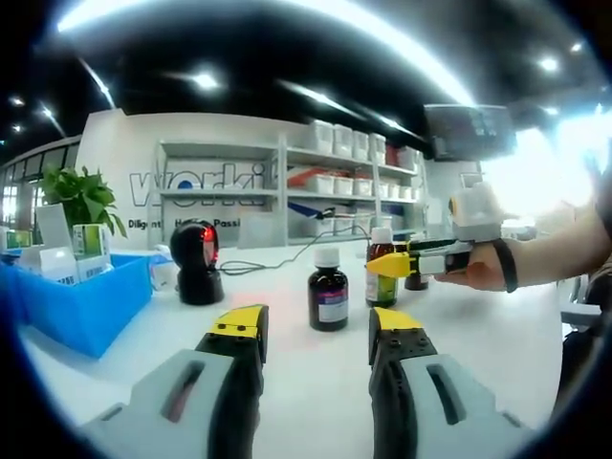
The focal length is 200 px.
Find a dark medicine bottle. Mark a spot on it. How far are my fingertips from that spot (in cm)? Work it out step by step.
Where the fingertips would meet: pixel (306, 302), depth ≈ 12.4 cm
Dark medicine bottle: pixel (328, 284), depth ≈ 21.1 cm
Ahead = object depth - fingertip depth = 21.1 - 12.4 = 8.7 cm
Right of the fingertips ≈ 2.2 cm
Down from the fingertips ≈ 1.4 cm
Distance = √(ahead² + right² + down²) = √(8.7² + 2.2² + 1.4²) = 9.1 cm
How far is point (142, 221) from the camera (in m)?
1.938
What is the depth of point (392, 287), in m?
0.254
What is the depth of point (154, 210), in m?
1.982
